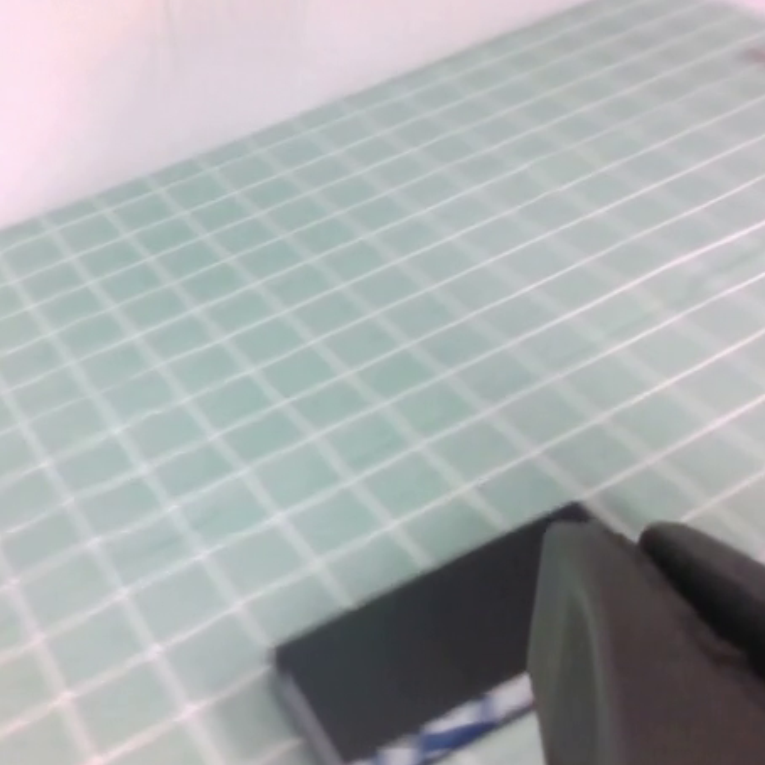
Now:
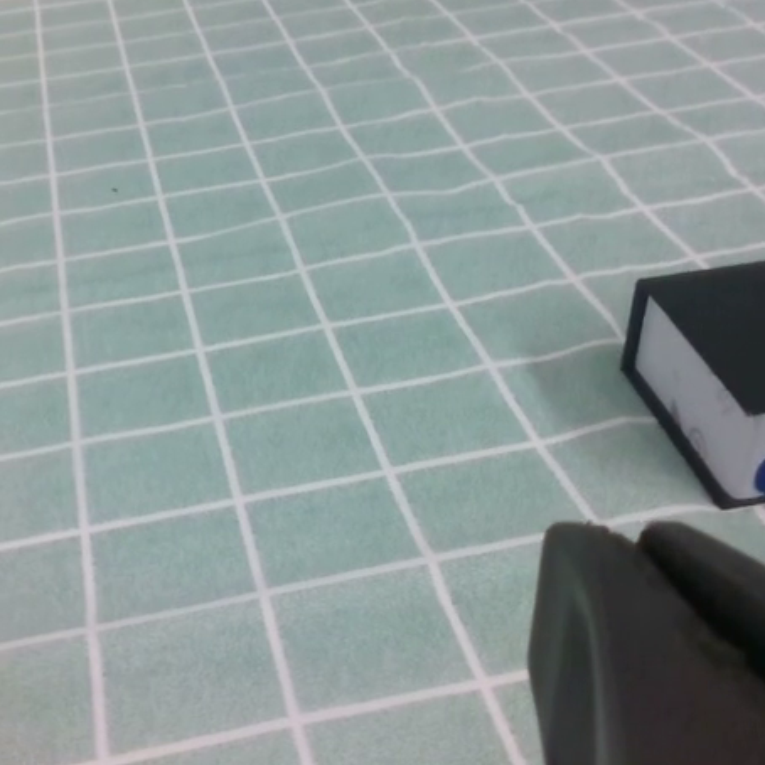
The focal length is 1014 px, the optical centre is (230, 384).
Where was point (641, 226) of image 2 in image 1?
[276, 540]
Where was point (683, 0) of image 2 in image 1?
[285, 275]
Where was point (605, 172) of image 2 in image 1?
[247, 484]
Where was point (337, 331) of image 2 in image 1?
[72, 702]
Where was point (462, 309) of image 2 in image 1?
[162, 655]
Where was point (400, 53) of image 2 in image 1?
[78, 367]
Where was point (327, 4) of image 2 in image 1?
[9, 313]
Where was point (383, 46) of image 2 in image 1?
[63, 361]
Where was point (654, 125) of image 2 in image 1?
[276, 425]
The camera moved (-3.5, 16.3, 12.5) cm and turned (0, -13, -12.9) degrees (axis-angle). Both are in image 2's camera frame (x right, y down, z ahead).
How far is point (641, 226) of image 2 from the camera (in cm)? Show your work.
Match in image 1: (276, 540)
Lens distortion: small
Corrected for the turn = (276, 540) rotated by (0, 13, 12.9) degrees = (473, 578)
Parallax in y = 578 − 226 = 352 px
Pixels from centre = 578 − 384 = 194 px
Depth = (focal length × move down − pixels from centre × move ahead) ÷ parallax = (1014 × 16.3 − 194 × 12.5) ÷ 352 = (16528.2 − 2425) ÷ 352 = 14103.2 ÷ 352 = 40.1 cm
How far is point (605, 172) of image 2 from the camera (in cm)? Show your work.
Match in image 1: (247, 484)
Lens distortion: small
Corrected for the turn = (247, 484) rotated by (0, 13, 12.9) degrees = (456, 514)
Parallax in y = 514 − 172 = 342 px
Pixels from centre = 514 − 384 = 130 px
Depth = (focal length × move down − pixels from centre × move ahead) ÷ parallax = (1014 × 16.3 − 130 × 12.5) ÷ 342 = (16528.2 − 1625) ÷ 342 = 14903.2 ÷ 342 = 43.6 cm
